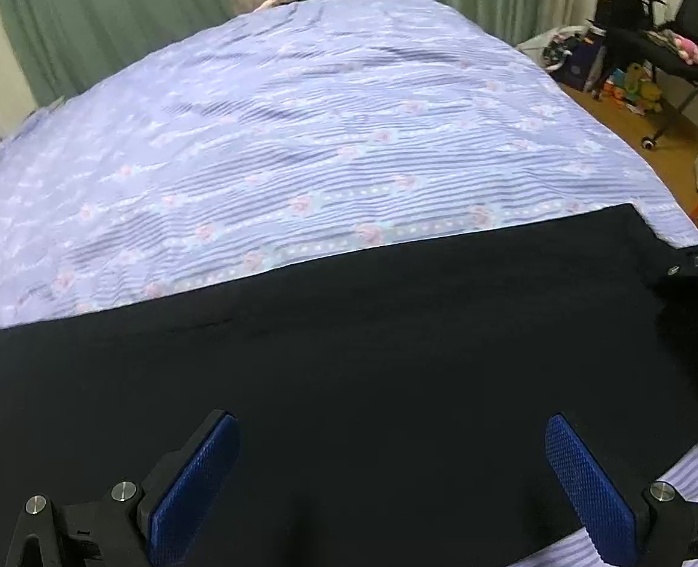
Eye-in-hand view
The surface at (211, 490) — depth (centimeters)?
8.8 centimeters

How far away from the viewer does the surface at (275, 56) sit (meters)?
0.546 meters

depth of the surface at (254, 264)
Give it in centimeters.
26.5 centimeters

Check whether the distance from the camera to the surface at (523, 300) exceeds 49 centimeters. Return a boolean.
false

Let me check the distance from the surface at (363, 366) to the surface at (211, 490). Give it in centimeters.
12.8 centimeters

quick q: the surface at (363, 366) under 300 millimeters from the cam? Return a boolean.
true

